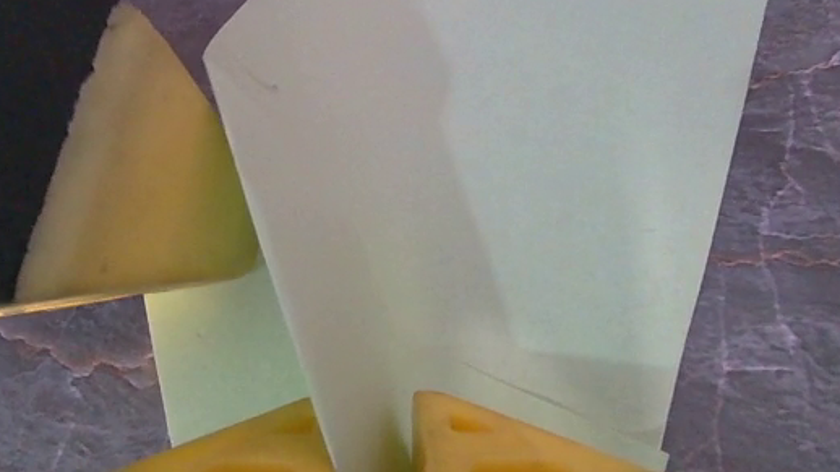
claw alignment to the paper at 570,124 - 36 millimeters to the right / 30 millimeters up
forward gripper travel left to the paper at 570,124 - 45 millimeters
